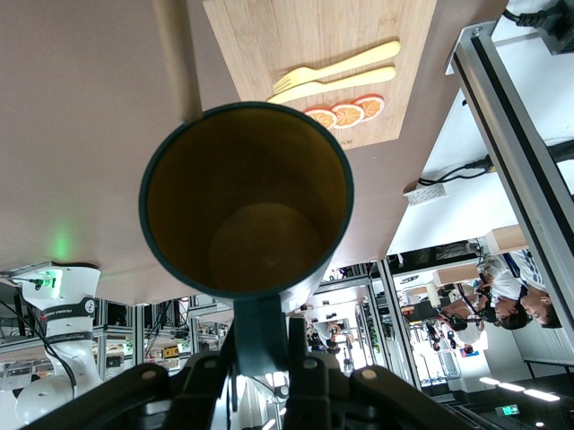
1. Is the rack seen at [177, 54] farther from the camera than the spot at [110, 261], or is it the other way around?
That would be the spot at [110, 261].
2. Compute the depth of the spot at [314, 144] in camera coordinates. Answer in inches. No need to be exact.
Approximately 6 inches.
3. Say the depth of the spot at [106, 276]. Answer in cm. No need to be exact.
Roughly 114 centimetres from the viewpoint.
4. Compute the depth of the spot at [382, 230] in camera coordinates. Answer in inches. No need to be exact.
That's 47 inches.
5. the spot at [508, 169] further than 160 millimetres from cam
yes
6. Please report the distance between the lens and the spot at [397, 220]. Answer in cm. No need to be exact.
Its depth is about 111 centimetres.
